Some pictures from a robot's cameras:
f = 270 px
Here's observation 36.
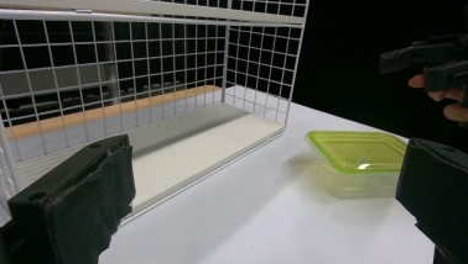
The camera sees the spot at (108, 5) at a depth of 17.7 cm.
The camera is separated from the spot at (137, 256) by 23.4 cm.
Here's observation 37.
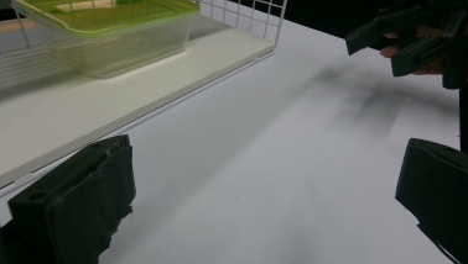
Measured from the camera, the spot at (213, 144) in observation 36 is 40.2 cm away.
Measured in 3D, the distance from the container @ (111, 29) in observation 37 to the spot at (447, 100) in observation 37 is 41.7 cm.
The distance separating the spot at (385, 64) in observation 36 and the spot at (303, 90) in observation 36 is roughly 47.6 cm.
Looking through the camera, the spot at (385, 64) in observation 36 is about 33.8 cm away.
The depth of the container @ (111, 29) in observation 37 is 22.3 cm.
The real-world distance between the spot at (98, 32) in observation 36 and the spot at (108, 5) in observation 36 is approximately 28.9 cm.
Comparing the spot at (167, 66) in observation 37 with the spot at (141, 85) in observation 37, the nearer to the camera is the spot at (141, 85) in observation 37.
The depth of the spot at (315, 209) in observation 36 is 31.4 cm.
